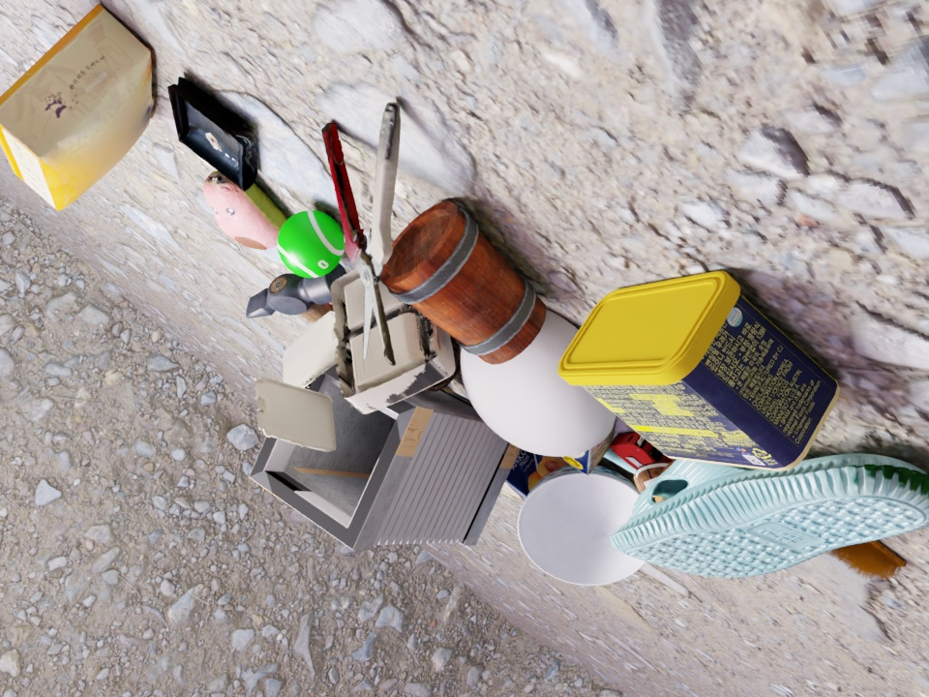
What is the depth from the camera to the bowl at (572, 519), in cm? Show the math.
Opposite edges: (517, 518), (629, 518)
Physical size across the line of sight ≈ 12.3 cm
Apparent size = 629 - 517 = 112 px
Focal length ≈ 890 px
Depth = focal length × physical size / apparent size = 890 × 12.3 / 112 = 97.7 cm
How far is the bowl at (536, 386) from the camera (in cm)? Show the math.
Opposite edges: (546, 311), (605, 440)
Physical size across the line of sight ≈ 12.0 cm
Apparent size = √((605 - 546)² + (440 - 311)²) = 142 px
Depth = focal length × physical size / apparent size = 890 × 12.0 / 142 = 75.2 cm
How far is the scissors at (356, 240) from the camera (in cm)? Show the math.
Opposite edges: (390, 103), (390, 364)
Physical size across the line of sight ≈ 19.0 cm
Apparent size = 364 - 103 = 261 px
Depth = focal length × physical size / apparent size = 890 × 19.0 / 261 = 64.8 cm
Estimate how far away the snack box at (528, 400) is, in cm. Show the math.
Opposite edges: (478, 416), (615, 416)
Physical size across the line of sight ≈ 13.1 cm
Apparent size = 615 - 478 = 137 px
Depth = focal length × physical size / apparent size = 890 × 13.1 / 137 = 85.1 cm
